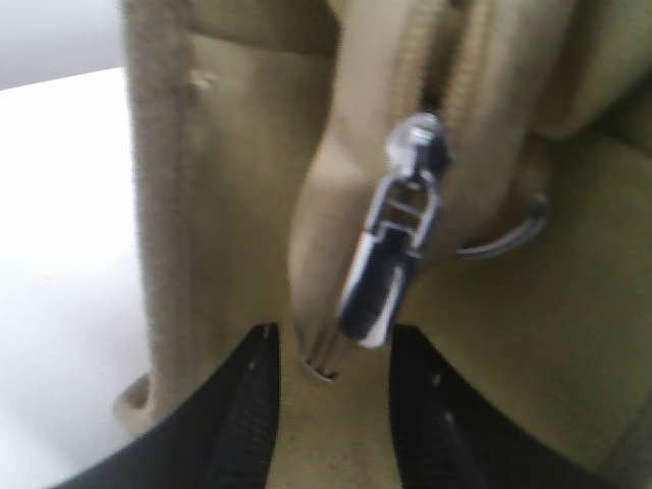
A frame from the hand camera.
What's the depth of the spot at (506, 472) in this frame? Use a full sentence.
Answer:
The depth of the spot at (506, 472) is 65 mm.
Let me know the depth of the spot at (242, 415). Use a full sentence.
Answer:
The depth of the spot at (242, 415) is 80 mm.
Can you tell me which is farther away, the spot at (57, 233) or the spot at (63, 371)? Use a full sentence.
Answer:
Depth comparison of the spot at (57, 233) and the spot at (63, 371): the farther is the spot at (57, 233).
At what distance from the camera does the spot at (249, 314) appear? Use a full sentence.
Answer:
The spot at (249, 314) is at a depth of 127 mm.
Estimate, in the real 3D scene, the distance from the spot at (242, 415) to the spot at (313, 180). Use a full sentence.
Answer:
Taking depth into account, the spot at (242, 415) and the spot at (313, 180) are 42 mm apart.
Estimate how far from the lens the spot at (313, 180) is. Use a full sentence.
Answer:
From where the picture was taken, the spot at (313, 180) is about 92 mm away.
